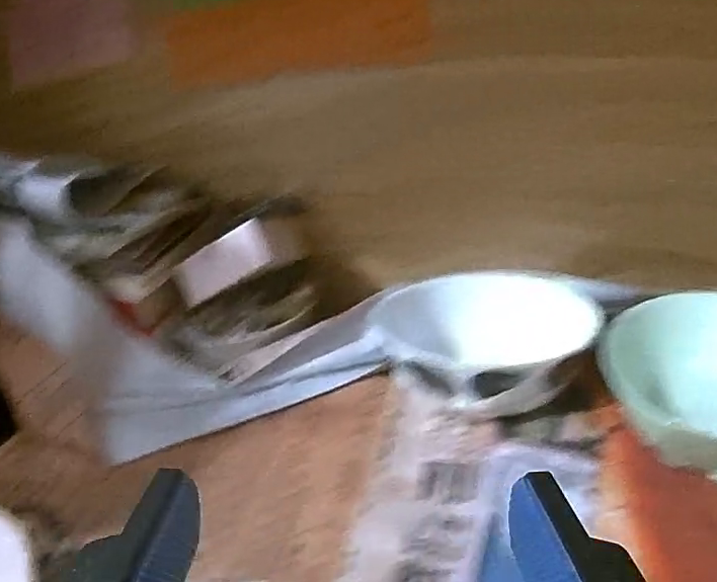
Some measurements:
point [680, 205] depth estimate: 0.389 meters
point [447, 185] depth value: 0.438 meters
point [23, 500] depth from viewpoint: 0.339 meters
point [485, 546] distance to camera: 0.283 meters
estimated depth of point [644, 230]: 0.404 meters
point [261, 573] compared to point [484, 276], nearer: point [261, 573]
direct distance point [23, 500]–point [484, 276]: 0.353 meters
